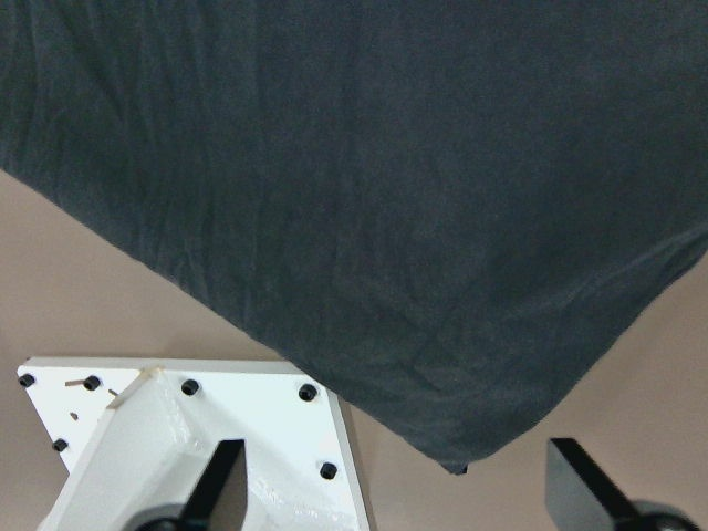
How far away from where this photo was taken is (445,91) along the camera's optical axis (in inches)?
7.79

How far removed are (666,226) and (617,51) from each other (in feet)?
0.212

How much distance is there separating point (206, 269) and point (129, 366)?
9.0 cm

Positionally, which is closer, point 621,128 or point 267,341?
point 621,128

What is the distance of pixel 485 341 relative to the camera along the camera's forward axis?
0.723 ft

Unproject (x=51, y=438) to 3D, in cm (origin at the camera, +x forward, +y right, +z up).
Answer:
(35.0, -20.8, -12.0)

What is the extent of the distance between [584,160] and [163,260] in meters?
0.202

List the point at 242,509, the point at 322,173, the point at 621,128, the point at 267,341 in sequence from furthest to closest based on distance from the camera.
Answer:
1. the point at 267,341
2. the point at 322,173
3. the point at 621,128
4. the point at 242,509

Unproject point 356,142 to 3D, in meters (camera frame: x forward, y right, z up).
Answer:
(0.216, 0.001, 0.051)

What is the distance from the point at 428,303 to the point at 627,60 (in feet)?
0.389

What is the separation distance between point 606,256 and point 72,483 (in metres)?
0.249

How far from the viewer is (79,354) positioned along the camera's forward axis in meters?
0.320

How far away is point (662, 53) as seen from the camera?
173mm

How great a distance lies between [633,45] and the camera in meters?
0.175

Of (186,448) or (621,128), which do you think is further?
(186,448)

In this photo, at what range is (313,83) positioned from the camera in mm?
213

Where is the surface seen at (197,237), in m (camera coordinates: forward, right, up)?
(0.254, -0.078, 0.013)

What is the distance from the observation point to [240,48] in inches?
8.59

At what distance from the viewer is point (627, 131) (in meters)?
0.182

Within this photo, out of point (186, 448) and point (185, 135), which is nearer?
point (185, 135)

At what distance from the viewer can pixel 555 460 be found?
0.132 meters

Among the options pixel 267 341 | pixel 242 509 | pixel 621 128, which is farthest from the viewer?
pixel 267 341

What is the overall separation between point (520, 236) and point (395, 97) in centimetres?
7.5
